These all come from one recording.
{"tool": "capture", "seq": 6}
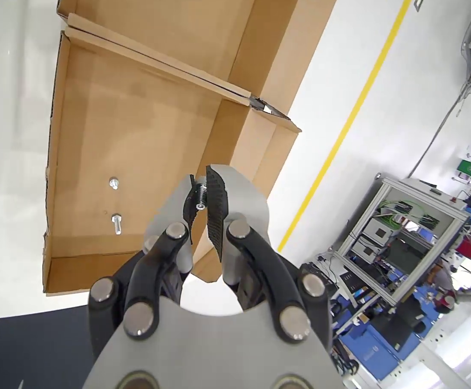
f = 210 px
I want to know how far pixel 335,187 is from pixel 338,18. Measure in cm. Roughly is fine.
150 centimetres
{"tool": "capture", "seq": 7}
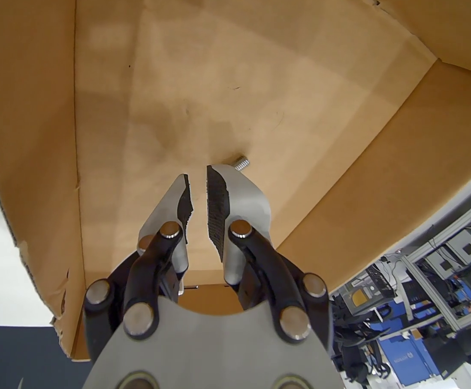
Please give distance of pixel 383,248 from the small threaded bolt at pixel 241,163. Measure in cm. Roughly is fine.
13 centimetres
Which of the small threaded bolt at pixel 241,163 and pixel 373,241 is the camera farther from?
Pixel 373,241
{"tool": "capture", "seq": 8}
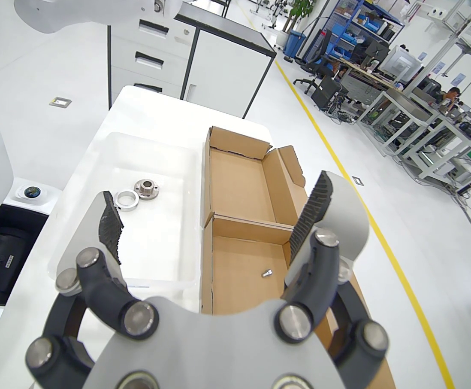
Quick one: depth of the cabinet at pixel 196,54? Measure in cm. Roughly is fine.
89 centimetres
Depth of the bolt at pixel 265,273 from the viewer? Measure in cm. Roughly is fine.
46 centimetres
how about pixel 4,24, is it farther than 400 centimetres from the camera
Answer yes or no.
No
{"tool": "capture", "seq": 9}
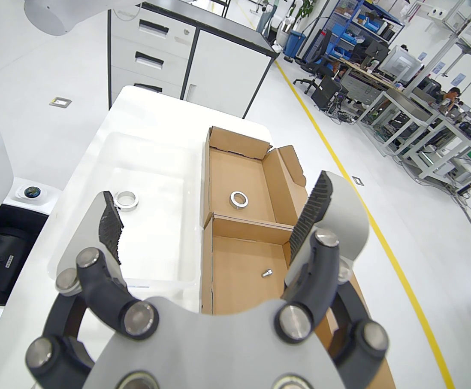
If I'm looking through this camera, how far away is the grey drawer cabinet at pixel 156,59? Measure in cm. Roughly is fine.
91 centimetres
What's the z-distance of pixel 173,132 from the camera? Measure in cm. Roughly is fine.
63 centimetres
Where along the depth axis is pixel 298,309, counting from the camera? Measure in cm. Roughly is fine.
6 centimetres
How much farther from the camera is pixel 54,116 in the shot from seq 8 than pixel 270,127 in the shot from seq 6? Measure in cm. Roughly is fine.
98 centimetres
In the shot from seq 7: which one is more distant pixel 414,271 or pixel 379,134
Pixel 414,271
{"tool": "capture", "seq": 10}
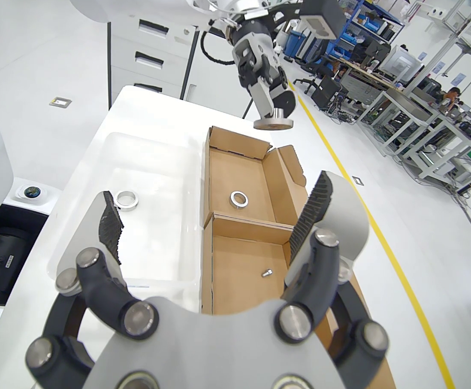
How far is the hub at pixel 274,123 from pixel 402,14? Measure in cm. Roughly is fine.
619 centimetres
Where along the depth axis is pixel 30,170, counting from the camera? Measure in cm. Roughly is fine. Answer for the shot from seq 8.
110 centimetres
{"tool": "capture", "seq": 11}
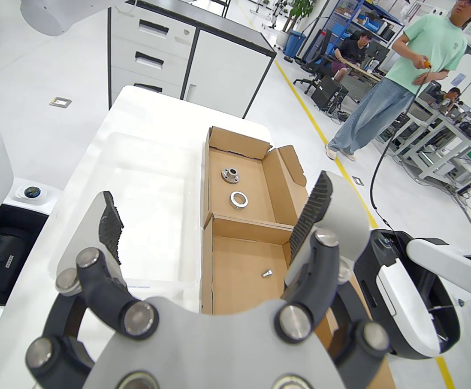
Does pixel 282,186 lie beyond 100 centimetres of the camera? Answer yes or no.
No
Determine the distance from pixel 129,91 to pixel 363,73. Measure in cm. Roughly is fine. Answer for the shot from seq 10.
406 centimetres
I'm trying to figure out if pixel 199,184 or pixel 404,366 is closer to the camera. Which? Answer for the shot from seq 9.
Pixel 199,184
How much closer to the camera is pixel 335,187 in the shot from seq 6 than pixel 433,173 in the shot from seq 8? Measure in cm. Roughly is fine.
106 centimetres
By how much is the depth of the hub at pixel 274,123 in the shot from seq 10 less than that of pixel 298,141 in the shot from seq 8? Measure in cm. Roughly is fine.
225 centimetres
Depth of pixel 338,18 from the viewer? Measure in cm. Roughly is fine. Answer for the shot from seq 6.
118 centimetres
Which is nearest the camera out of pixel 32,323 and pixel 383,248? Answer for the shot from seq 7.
Pixel 383,248
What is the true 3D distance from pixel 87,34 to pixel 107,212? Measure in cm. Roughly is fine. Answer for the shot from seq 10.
358 centimetres
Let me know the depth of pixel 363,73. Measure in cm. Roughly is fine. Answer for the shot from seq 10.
338 centimetres
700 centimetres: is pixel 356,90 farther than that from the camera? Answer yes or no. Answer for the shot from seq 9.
No
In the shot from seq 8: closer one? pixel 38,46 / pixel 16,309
Pixel 16,309
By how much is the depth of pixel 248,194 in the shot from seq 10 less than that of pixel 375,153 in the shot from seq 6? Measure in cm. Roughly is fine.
172 centimetres
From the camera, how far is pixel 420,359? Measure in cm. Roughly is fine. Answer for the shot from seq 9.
134 centimetres
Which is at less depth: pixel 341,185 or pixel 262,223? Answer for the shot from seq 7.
Pixel 262,223
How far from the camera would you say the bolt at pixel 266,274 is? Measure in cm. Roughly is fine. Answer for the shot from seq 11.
46 centimetres
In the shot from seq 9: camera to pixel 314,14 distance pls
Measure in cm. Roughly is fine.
421 centimetres
